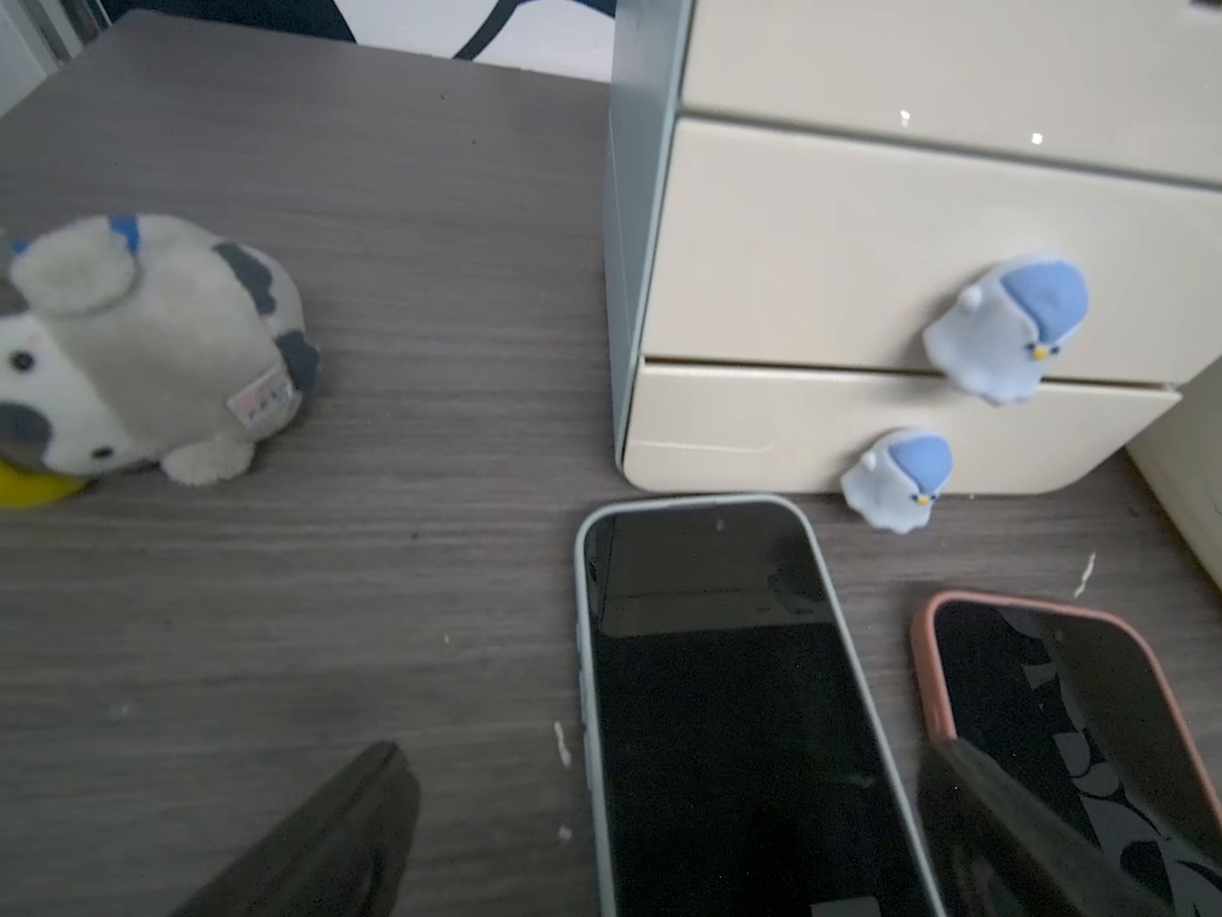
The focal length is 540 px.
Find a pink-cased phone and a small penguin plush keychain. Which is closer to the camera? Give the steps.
Pink-cased phone: pixel (924, 624), depth: about 16.2 cm
Small penguin plush keychain: pixel (1010, 321), depth: about 12.1 cm
Comparison: 12.1 < 16.2
Closer: small penguin plush keychain
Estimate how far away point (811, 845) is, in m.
0.126
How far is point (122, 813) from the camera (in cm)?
11.2
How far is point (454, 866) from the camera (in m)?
0.116
